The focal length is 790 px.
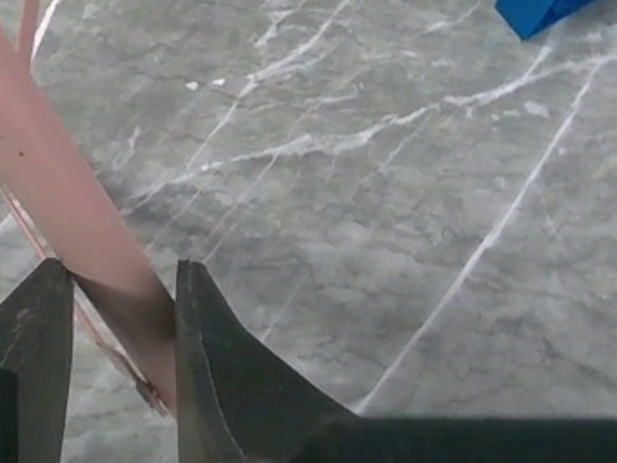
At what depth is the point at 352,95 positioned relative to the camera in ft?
1.038

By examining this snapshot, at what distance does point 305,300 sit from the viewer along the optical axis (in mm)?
291

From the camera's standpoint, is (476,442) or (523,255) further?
(523,255)

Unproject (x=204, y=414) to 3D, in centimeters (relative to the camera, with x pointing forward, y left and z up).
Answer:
(8.0, 1.1, -1.8)

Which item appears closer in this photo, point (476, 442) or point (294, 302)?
point (476, 442)

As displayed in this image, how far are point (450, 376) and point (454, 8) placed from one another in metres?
0.147

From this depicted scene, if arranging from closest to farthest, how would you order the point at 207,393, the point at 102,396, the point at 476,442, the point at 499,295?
the point at 476,442
the point at 207,393
the point at 102,396
the point at 499,295

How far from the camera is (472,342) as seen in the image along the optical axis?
29.2cm

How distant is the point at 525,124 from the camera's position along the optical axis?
12.53 inches

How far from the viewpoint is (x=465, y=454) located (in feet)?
0.114

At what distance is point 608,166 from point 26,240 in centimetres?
21.9

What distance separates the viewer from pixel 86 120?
0.997 feet

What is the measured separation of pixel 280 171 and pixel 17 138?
0.192 m

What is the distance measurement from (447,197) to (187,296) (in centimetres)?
19.9

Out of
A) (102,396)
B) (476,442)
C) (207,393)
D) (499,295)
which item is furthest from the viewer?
(499,295)

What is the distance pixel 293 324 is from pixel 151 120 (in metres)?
0.096

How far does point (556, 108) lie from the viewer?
0.321 meters

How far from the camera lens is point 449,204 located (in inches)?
12.05

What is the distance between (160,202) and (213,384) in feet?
0.708

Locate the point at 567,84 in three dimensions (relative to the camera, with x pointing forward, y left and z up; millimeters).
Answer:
(324, -97, 57)

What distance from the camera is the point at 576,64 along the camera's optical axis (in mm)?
327

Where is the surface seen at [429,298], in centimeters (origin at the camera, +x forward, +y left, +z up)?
(29.5, -4.1, -2.3)

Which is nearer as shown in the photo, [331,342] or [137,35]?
[331,342]
